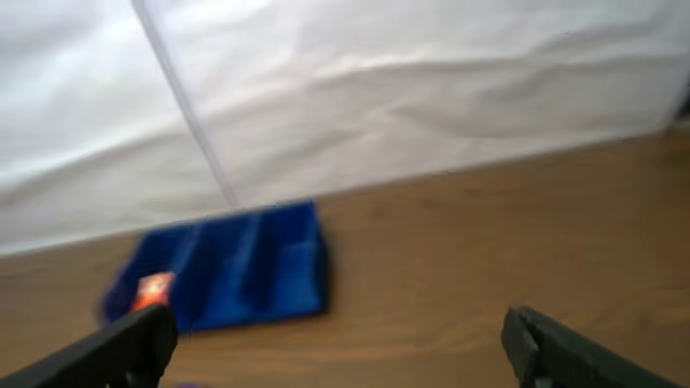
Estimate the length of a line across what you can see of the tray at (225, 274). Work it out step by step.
True size ≈ 30.8 cm
Opposite edges: (104, 296), (328, 254)
Size in pixels = √((328 − 104)² + (296 − 254)²) = 228 px
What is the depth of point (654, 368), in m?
0.336
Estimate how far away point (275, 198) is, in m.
0.695
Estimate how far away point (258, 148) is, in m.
0.625
